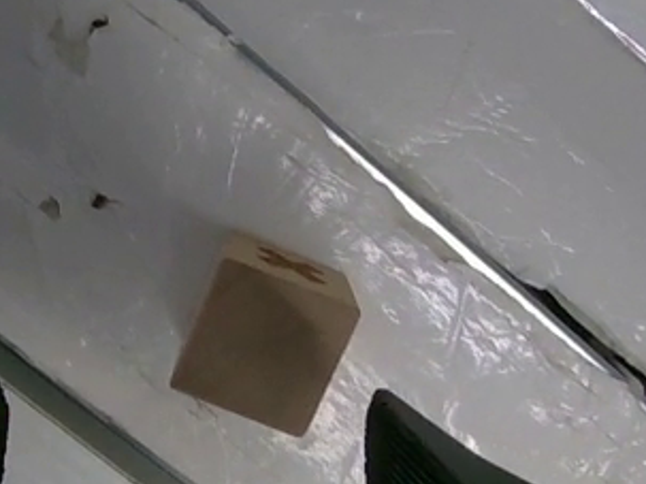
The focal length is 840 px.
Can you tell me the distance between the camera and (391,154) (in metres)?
0.203

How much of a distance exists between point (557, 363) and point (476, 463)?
0.359 feet

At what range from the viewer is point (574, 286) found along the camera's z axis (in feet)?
0.705

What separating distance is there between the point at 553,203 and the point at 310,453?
0.280 feet

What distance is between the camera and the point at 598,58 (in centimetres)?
20.8

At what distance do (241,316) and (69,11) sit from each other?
0.079m

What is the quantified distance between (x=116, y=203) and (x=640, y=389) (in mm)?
139

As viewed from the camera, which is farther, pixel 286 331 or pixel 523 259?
pixel 523 259

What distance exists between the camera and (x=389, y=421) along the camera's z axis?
0.431 ft

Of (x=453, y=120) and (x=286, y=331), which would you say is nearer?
(x=286, y=331)

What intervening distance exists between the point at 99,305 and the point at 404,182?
0.079 m

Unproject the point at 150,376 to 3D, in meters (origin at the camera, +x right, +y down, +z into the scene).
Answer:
(-0.043, 0.033, 0.201)

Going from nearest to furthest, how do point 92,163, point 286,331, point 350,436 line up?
point 286,331 → point 92,163 → point 350,436

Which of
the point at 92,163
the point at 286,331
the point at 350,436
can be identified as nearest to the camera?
the point at 286,331

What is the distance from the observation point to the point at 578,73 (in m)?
0.208

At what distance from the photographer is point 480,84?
205 millimetres

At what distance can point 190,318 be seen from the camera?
199 mm

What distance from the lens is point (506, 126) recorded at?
0.207m

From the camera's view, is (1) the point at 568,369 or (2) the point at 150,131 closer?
(2) the point at 150,131

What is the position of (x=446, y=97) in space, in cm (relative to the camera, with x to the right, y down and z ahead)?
(2.8, -3.4, 20.4)

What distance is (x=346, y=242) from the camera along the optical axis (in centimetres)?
20.1

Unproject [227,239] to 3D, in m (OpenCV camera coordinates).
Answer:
(-0.022, 0.000, 0.190)
